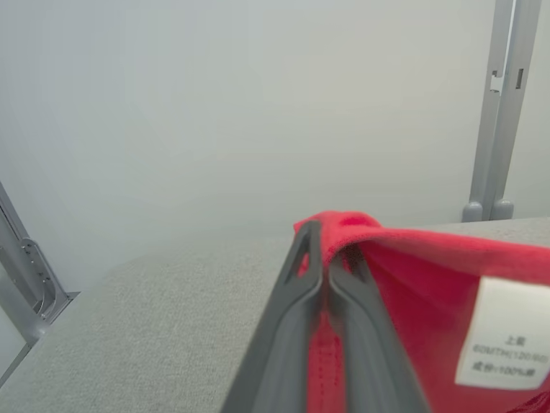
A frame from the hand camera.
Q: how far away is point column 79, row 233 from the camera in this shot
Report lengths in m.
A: About 0.820 metres.
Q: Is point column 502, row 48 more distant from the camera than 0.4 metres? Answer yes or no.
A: Yes.
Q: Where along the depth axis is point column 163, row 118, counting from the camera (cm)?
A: About 68.6 centimetres.
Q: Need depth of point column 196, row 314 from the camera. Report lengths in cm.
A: About 35.1 centimetres.
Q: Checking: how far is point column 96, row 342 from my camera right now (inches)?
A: About 13.6 inches.
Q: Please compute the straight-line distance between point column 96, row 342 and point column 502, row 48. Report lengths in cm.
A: About 73.4 centimetres.
